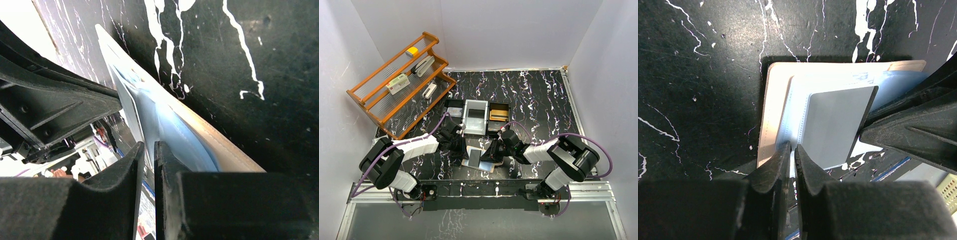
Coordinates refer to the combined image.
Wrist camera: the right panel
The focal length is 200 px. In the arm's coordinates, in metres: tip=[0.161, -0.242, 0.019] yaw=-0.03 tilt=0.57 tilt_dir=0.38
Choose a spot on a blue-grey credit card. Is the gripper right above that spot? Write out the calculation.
Blue-grey credit card: pixel (837, 125)
Where the gripper would land: (787, 141)
Offset right in the image ≈ 0.040 m
Offset up in the image ≈ 0.008 m
Image right, in the arm's axes = (cos(yaw), sin(yaw)) = (cos(-0.03), sin(-0.03)) = (1.000, -0.030)
Image up, in the arm's axes = (-sin(yaw), cos(yaw)) = (0.030, 1.000)
Move = offset right × image right + offset up × image up = 0.040 × (1.000, -0.030) + 0.008 × (0.030, 1.000) = (0.040, 0.007) m
Goal = tip + move = (0.161, -0.242) + (0.040, 0.007) = (0.201, -0.235) m
Length of the move = √(0.040² + 0.007²) = 0.041 m
Lined up (within 0.02 m)? 0.041 ≥ 0.02, so no
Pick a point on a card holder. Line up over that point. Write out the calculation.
Card holder: pixel (773, 105)
Where the gripper would land: (787, 141)
Offset right in the image ≈ -0.011 m
Offset up in the image ≈ 0.041 m
Image right, in the arm's axes = (cos(yaw), sin(yaw)) = (cos(-0.03), sin(-0.03)) = (1.000, -0.030)
Image up, in the arm's axes = (-sin(yaw), cos(yaw)) = (0.030, 1.000)
Move = offset right × image right + offset up × image up = -0.011 × (1.000, -0.030) + 0.041 × (0.030, 1.000) = (-0.010, 0.041) m
Goal = tip + move = (0.161, -0.242) + (-0.010, 0.041) = (0.151, -0.201) m
Length of the move = √((-0.010)² + 0.041²) = 0.042 m
Already lined up (within 0.02 m)? 0.042 ≥ 0.02, so no
